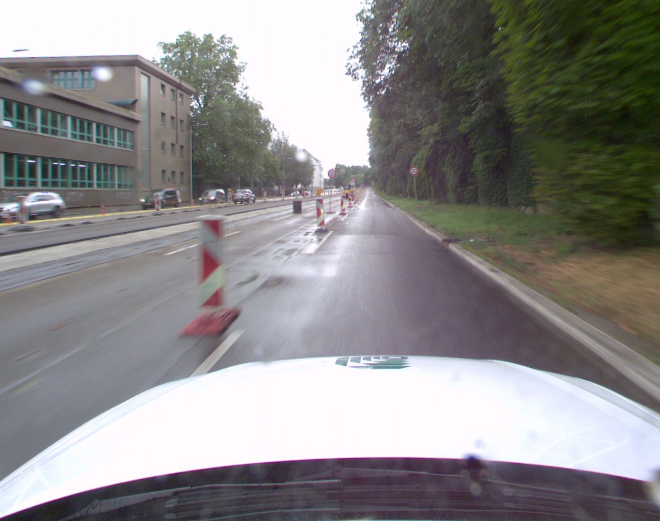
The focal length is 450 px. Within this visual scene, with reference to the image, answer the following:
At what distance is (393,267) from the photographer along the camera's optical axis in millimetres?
8637

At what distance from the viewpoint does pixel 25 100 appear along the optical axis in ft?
114

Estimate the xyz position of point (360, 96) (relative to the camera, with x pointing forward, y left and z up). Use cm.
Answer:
(2804, -207, 1068)

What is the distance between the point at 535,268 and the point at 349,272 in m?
3.22

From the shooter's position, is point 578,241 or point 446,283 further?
point 578,241

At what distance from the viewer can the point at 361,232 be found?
15.9 metres

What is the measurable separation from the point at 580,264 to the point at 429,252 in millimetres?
4107

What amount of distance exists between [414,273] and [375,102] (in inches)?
896

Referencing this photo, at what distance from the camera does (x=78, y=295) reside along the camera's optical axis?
6.87 meters

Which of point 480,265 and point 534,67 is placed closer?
point 534,67

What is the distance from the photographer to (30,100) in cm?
3508

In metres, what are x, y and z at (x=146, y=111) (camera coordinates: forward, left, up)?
(52.69, 21.66, 17.53)

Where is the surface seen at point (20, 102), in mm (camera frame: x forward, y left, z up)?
(34474, 23433, 11938)

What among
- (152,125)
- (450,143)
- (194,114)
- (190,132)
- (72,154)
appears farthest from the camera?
(194,114)

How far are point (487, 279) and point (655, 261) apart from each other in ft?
8.03

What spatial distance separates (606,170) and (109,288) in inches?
307

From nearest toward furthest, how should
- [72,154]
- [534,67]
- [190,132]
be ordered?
1. [534,67]
2. [72,154]
3. [190,132]

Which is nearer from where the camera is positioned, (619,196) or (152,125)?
(619,196)

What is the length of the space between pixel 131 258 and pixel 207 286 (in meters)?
5.67

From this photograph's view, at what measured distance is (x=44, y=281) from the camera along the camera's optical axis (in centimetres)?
777

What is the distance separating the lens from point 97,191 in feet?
145

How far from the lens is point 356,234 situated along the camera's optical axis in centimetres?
1530

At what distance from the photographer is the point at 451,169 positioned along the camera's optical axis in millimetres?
27644
